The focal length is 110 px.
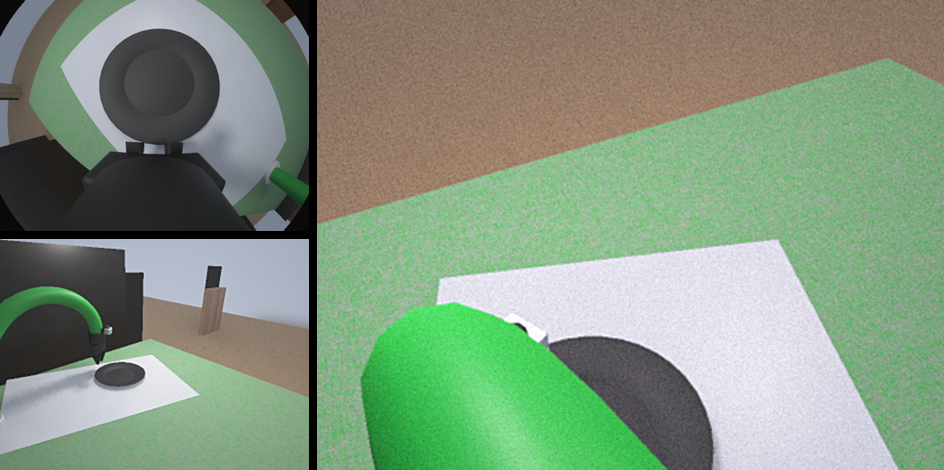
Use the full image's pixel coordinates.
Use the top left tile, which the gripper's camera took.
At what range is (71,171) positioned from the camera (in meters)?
0.365

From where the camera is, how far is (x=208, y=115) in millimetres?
170

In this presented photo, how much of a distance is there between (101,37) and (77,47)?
0.075 meters

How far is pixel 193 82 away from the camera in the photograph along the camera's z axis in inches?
6.97

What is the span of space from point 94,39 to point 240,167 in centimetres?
47.9

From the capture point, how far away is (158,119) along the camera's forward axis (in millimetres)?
183

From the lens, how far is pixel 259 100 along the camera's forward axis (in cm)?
17.3

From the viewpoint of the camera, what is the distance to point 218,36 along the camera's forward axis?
0.169 meters

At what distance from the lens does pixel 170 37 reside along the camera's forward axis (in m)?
0.165

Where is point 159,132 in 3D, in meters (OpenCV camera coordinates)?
(0.008, 0.029, 0.178)

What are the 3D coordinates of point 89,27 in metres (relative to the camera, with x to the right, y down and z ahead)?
(-0.174, -0.236, 0.182)

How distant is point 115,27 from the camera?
179 millimetres

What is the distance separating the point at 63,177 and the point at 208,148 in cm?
57.1

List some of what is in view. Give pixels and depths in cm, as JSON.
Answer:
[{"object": "plate", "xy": [159, 86], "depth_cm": 18.1}]

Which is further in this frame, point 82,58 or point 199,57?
point 82,58

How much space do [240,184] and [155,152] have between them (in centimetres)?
27.2
